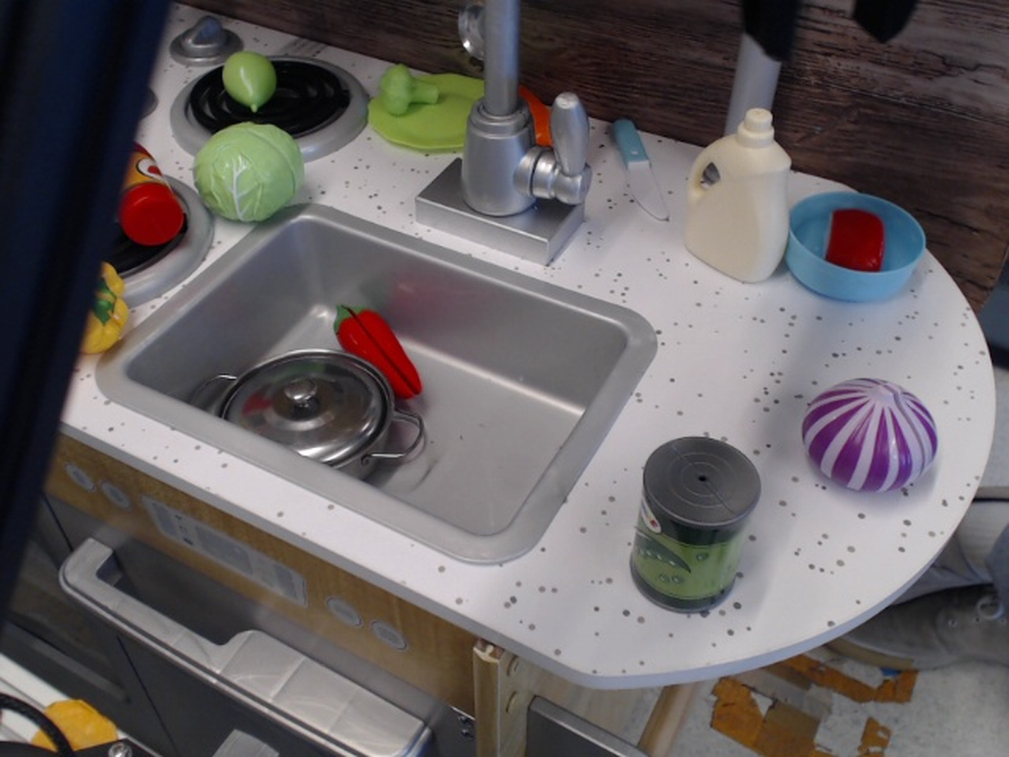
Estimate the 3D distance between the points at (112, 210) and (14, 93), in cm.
2.4
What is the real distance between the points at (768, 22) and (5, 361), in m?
0.341
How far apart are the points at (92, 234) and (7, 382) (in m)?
0.030
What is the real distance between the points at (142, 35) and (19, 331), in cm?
5.4
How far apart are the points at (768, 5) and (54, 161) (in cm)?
32.5
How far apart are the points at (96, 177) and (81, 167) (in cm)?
0.4
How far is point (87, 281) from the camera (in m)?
0.171
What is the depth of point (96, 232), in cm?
16.7
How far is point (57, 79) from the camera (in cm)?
14.8
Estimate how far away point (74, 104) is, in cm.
15.3
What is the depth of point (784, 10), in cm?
39.8
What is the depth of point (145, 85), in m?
0.161
